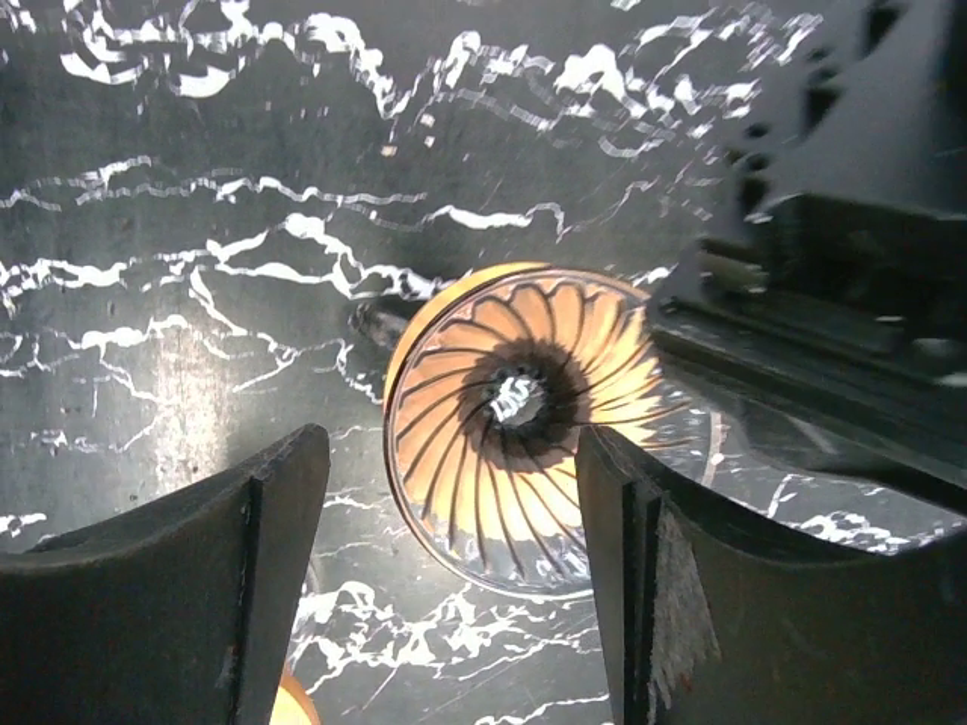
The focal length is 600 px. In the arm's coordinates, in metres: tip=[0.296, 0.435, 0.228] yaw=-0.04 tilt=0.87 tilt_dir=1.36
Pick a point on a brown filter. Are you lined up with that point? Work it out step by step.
Brown filter: pixel (529, 354)
Going straight down, the gripper lands at: (393, 386)
Error right in the image ≈ 0.047 m
Error up in the image ≈ 0.020 m
Image right, in the arm's axes = (cos(yaw), sin(yaw)) = (cos(-0.04), sin(-0.04)) = (0.999, -0.040)
Image up, in the arm's axes = (-sin(yaw), cos(yaw)) = (0.040, 0.999)
Move = error right * image right + error up * image up = 0.047 * (0.999, -0.040) + 0.020 * (0.040, 0.999) = (0.048, 0.018) m
Goal = tip + move = (0.296, 0.435) + (0.048, 0.018) = (0.344, 0.453) m
Length of the move = sqrt(0.048^2 + 0.018^2) = 0.051 m
Lined up (within 0.02 m)? 0.051 >= 0.02, so no
